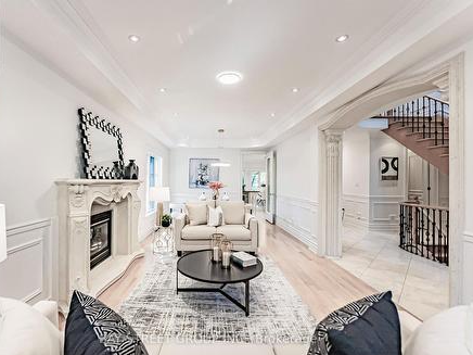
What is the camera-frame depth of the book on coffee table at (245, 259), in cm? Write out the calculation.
Edges: (231, 254), (256, 264)
True span parallel to the image plane ~ 30.6 cm
Span in the image = sqrt((256 - 231)**2 + (264 - 254)**2) = 27 px
Focal length ~ 260 px
Depth = focal length * true span / span in the image = 260 * 30.6 / 27 = 294.7 cm
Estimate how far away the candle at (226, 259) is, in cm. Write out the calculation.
Edges: (226, 251), (225, 268)
True span parallel to the image plane ~ 19.3 cm
Span in the image = sqrt((226 - 225)**2 + (268 - 251)**2) = 17 px
Depth = focal length * true span / span in the image = 260 * 19.3 / 17 = 295.2 cm
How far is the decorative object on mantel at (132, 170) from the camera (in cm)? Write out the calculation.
Edges: (131, 159), (131, 179)
True span parallel to the image plane ~ 33.8 cm
Span in the image = 179 - 159 = 20 px
Depth = focal length * true span / span in the image = 260 * 33.8 / 20 = 439.4 cm
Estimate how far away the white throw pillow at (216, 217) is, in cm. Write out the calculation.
Edges: (215, 207), (215, 227)
True span parallel to the image plane ~ 34.4 cm
Span in the image = 227 - 207 = 20 px
Depth = focal length * true span / span in the image = 260 * 34.4 / 20 = 447.2 cm
